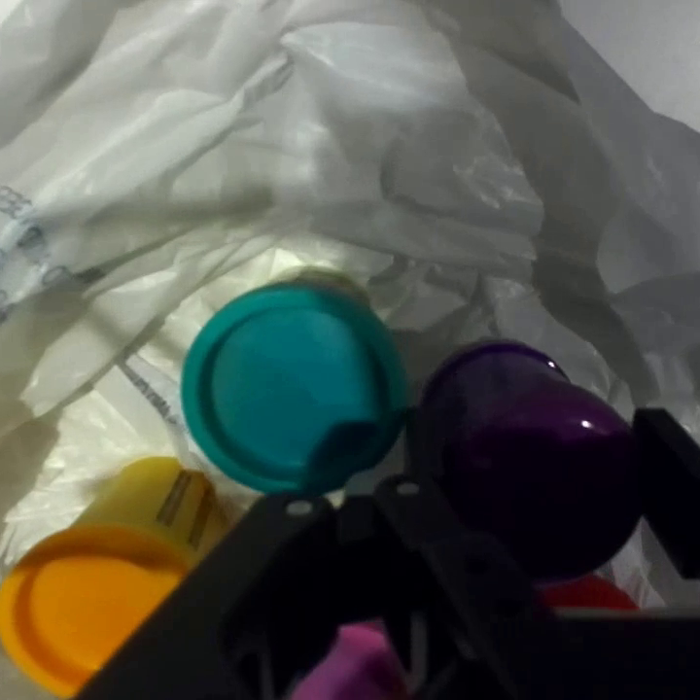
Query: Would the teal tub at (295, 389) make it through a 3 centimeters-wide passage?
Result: nope
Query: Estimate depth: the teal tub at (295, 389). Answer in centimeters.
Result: 16.0 centimeters
